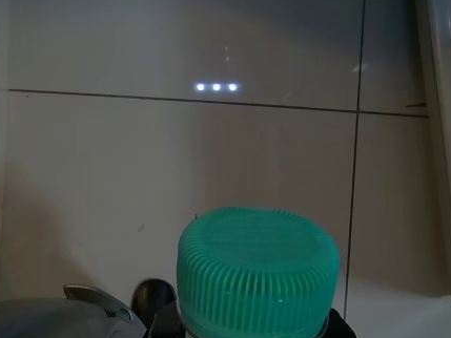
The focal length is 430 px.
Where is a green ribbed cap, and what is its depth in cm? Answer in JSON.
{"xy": [258, 269], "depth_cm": 6.6}
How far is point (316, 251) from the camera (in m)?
0.069
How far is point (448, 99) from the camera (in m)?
0.581
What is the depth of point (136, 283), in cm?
66.3
